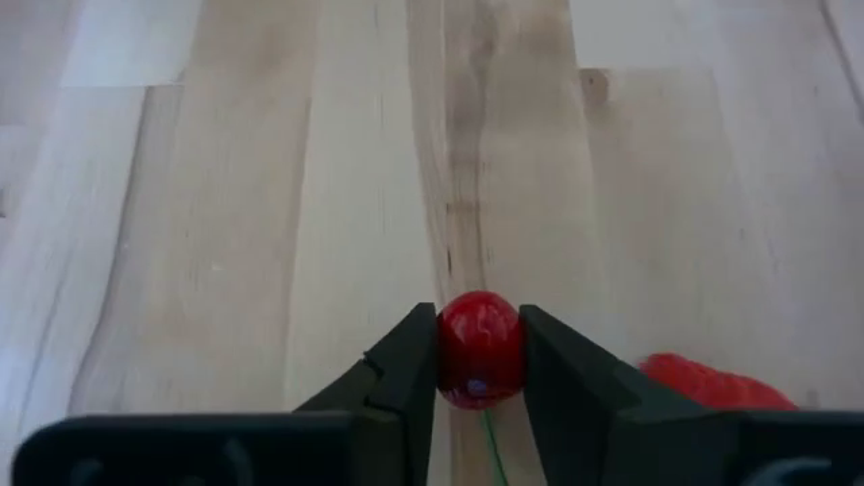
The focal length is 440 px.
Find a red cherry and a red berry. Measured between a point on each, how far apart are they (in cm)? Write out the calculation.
Red cherry: at (481, 332), depth ≈ 9.4 cm
Red berry: at (721, 390), depth ≈ 9.4 cm
Difference in the image plane ≈ 5.4 cm
Depth difference = 9.4 − 9.4 = 0.0 cm
Distance = √(difference in the image plane² + depth difference²) = √(5.4² + 0.0²) = 5.4 cm
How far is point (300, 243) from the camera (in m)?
0.13
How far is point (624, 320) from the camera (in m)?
0.12
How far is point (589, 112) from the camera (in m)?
0.14
